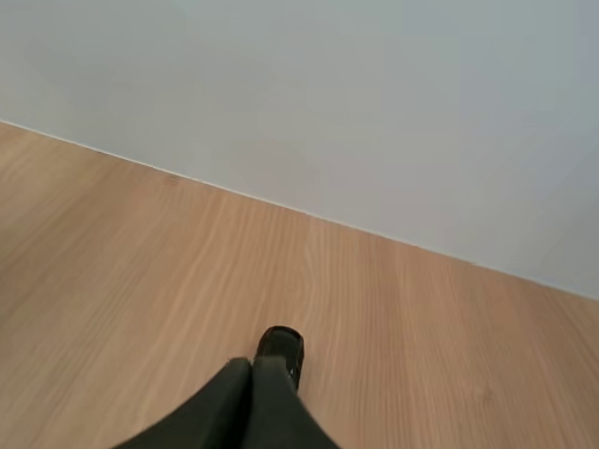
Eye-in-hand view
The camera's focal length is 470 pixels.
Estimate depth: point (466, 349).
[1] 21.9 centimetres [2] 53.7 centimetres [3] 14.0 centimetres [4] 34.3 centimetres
4
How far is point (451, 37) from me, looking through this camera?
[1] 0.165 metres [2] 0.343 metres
2
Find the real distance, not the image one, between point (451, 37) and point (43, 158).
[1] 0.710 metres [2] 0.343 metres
2
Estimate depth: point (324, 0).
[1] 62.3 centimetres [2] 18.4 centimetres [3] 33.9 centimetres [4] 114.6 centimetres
3
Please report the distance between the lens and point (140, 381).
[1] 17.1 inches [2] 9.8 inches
2
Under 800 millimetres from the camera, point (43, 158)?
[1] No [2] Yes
2
